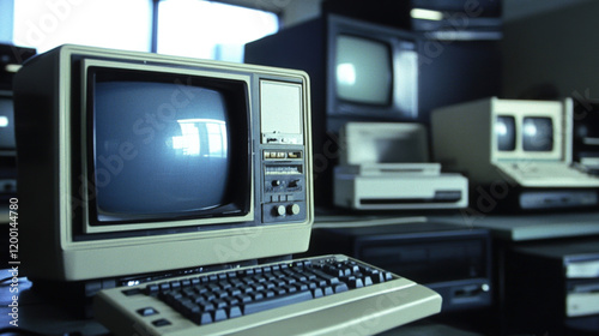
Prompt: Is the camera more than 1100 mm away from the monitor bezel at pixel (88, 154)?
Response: Nope.

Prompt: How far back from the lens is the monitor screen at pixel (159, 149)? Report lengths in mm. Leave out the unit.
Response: 963

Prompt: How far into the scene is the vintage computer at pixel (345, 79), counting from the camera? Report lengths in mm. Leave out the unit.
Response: 1791

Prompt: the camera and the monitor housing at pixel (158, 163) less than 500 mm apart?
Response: Nope.

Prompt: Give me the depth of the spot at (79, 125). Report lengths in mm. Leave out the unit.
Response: 881

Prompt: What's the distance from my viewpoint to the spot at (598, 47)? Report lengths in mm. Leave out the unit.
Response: 2187

